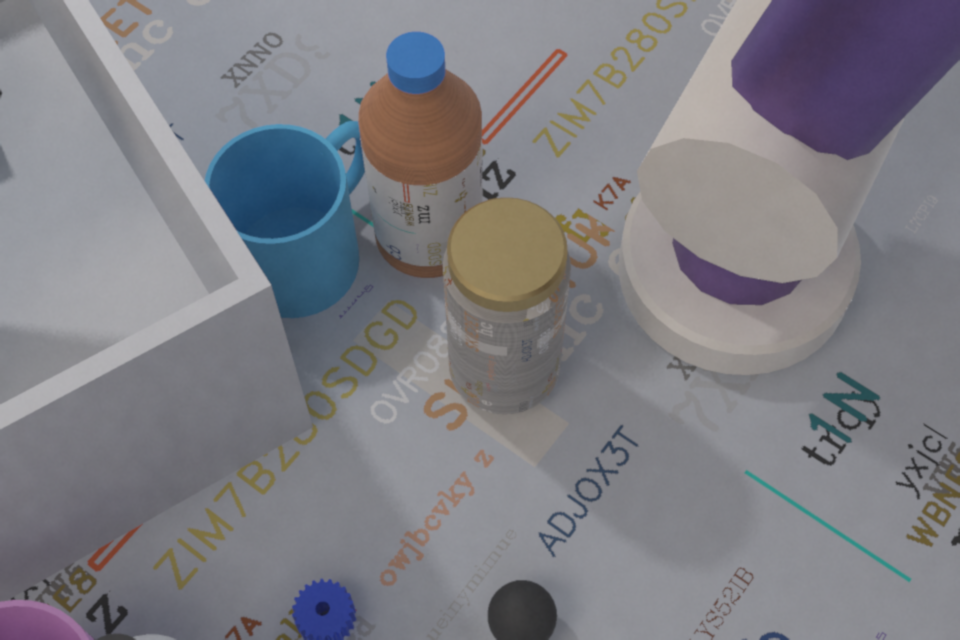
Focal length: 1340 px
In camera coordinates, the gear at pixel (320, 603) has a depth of 0.714 m.
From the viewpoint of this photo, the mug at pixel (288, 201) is 0.835 m away.
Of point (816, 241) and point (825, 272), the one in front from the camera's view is point (816, 241).
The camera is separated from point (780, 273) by 0.689 m.
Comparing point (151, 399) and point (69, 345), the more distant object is point (69, 345).
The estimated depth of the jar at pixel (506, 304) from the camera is 0.661 m.
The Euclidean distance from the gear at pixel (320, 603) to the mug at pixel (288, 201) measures 0.257 m.
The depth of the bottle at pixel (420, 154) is 0.712 m.
